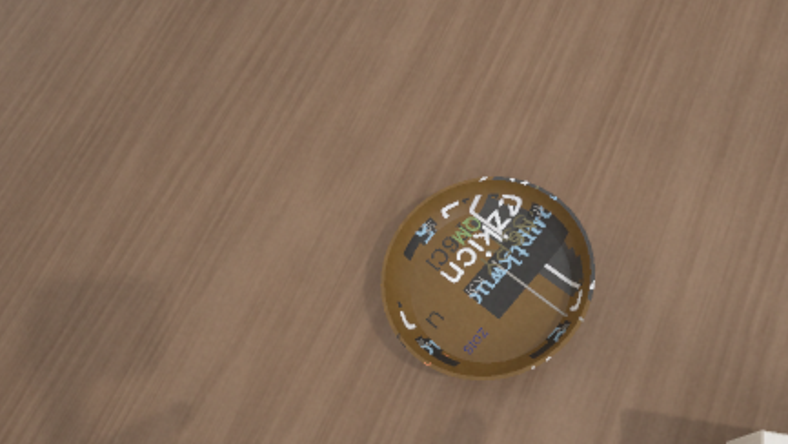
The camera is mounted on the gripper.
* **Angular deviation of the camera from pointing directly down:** 31 degrees
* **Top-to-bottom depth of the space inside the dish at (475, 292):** 1.2 cm
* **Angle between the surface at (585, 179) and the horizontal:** 0 degrees
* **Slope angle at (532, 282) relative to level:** 0 degrees
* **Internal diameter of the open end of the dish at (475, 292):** 7.9 cm
